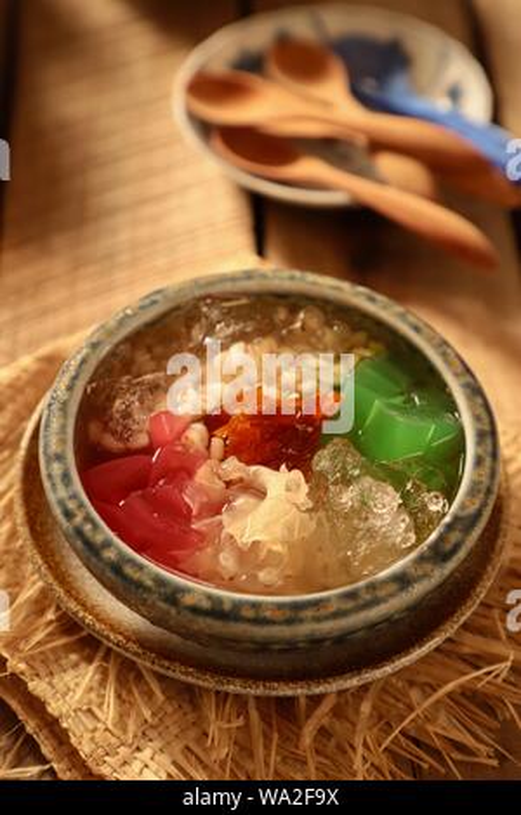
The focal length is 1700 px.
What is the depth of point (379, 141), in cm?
71.0
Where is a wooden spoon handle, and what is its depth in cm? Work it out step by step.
Position in the image: (408, 212)
Endpoints: (303, 160), (497, 255)
Span in pixels = √((497 − 303)² + (255 − 160)²) = 216 px
Real span ≈ 8.6 cm
Depth = focal length × real span / span in pixels = 1700 × 8.6 / 216 = 67.7 cm
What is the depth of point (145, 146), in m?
0.750
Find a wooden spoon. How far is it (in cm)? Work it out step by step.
Position in the image: (287, 106)
Endpoints: (190, 85), (485, 162)
Span in pixels = √((485 − 190)² + (162 − 85)²) = 305 px
Real span ≈ 12.8 cm
Depth = focal length × real span / span in pixels = 1700 × 12.8 / 305 = 71.3 cm
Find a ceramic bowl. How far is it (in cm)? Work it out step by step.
Position in the image: (270, 612)
Endpoints: (44, 477), (485, 522)
Span in pixels = √((485 − 44)² + (522 − 477)²) = 443 px
Real span ≈ 13.2 cm
Depth = focal length × real span / span in pixels = 1700 × 13.2 / 443 = 50.7 cm
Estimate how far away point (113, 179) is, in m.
0.730
